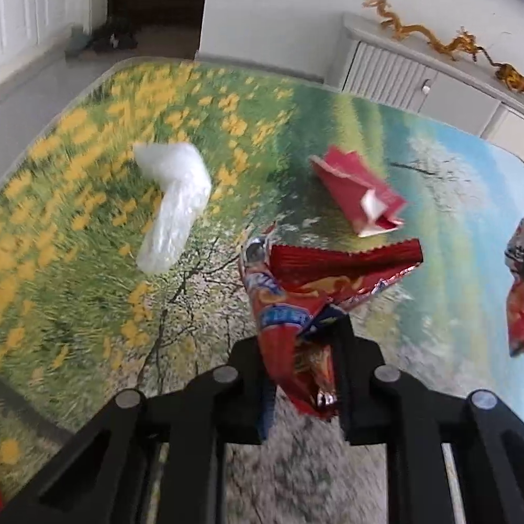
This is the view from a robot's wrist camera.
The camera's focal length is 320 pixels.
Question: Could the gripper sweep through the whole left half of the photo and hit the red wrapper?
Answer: No

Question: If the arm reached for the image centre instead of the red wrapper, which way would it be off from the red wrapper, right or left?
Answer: Left

